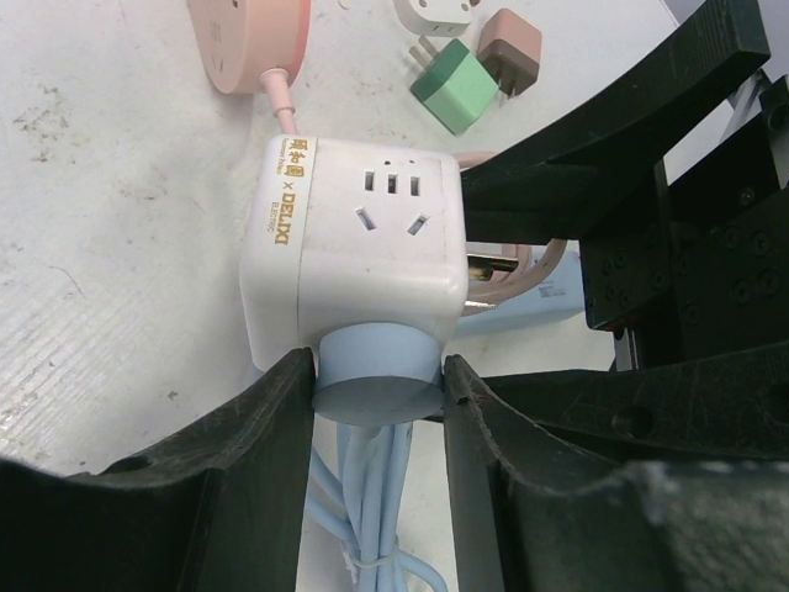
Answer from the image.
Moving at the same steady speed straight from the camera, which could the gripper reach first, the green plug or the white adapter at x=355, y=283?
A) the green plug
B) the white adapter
B) the white adapter

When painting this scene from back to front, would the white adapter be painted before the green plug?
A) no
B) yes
A) no

